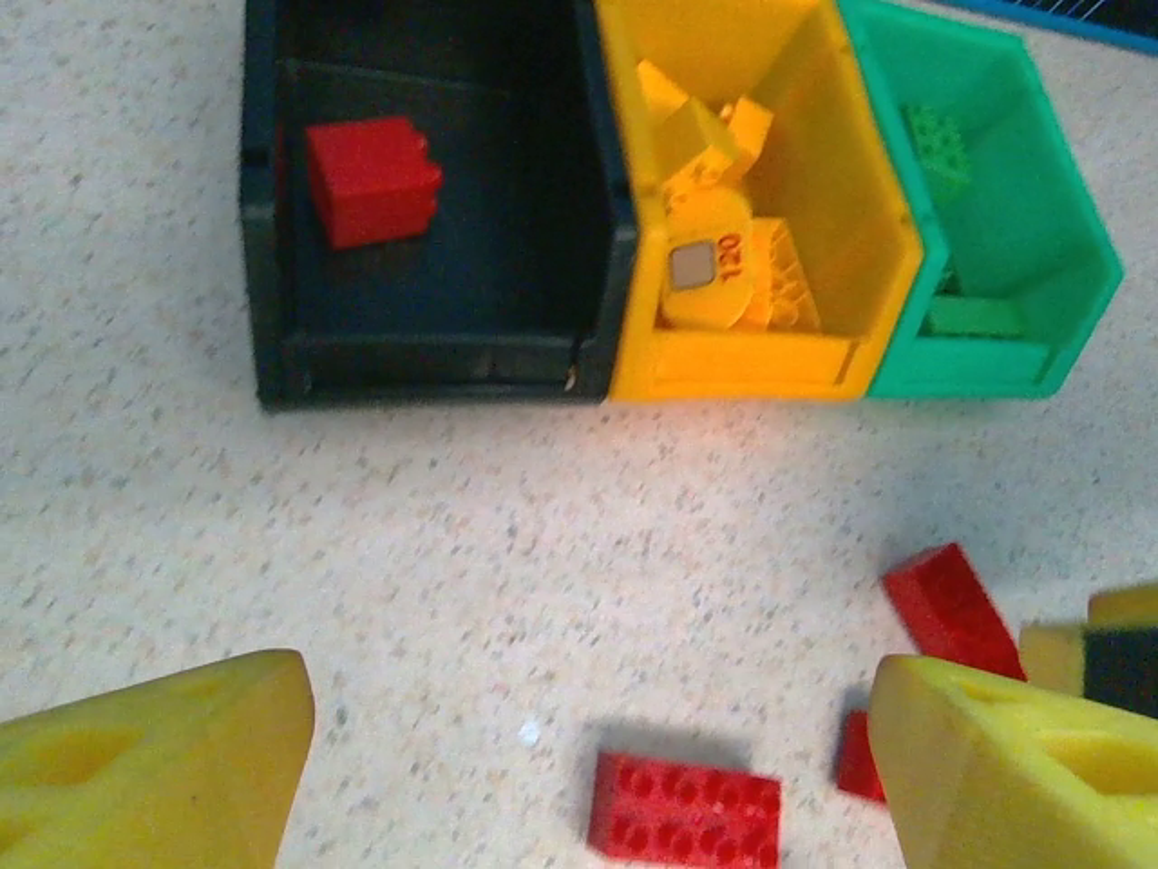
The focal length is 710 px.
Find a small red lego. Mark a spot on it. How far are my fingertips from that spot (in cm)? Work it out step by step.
Where the fingertips would meet: pixel (588, 692), depth ≈ 9.3 cm
Small red lego: pixel (375, 181), depth ≈ 25.8 cm
Ahead = object depth − fingertip depth = 25.8 − 9.3 = 16.5 cm
Right of the fingertips ≈ -7.6 cm
Down from the fingertips ≈ -12.7 cm
Total distance = √(ahead² + right² + down²) = √(16.5² + (-7.6)² + (-12.7)²) = 22.2 cm
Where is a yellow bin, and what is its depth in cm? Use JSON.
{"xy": [822, 176], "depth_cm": 31.1}
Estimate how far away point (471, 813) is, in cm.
23.1
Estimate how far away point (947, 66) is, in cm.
35.0
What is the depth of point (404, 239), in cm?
28.8
